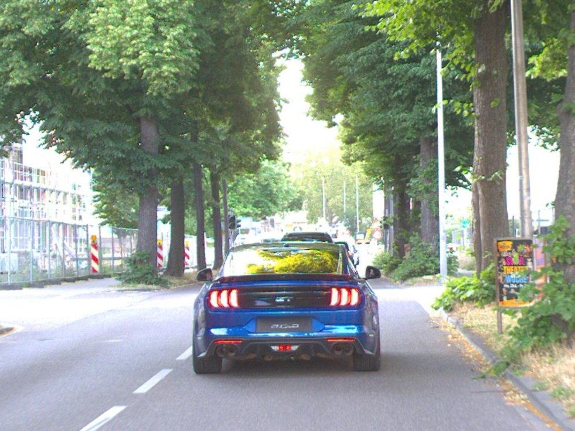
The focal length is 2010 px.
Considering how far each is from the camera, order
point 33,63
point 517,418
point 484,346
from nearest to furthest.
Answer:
point 517,418, point 484,346, point 33,63

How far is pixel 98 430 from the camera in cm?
1579

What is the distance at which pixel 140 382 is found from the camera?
68.3ft

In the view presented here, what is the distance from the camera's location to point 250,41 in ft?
225

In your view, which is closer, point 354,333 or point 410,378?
point 354,333

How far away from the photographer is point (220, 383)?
20329 millimetres

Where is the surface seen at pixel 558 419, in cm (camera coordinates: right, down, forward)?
(216, 162, 1593)

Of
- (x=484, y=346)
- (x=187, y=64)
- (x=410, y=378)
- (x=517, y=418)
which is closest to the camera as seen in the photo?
(x=517, y=418)

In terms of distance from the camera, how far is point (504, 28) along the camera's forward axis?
31.1 m

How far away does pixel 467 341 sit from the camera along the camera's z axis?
86.7ft

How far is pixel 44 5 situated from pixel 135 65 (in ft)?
12.6

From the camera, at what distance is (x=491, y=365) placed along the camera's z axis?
22.2 m

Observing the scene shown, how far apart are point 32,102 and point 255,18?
11.0m

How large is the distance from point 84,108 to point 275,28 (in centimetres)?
854

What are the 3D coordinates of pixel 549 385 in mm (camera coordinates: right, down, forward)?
(2375, 1536, 18119)

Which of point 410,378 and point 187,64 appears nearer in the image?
point 410,378

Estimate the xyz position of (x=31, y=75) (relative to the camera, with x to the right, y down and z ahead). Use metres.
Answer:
(-7.18, -3.90, 56.86)

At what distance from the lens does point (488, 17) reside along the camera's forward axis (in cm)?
3122

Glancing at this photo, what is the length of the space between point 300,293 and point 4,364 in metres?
6.30

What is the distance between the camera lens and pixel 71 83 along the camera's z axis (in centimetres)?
6005

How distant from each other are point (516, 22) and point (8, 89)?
30.8 meters

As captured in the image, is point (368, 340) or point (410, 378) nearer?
point (368, 340)

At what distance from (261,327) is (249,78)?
49.9 metres
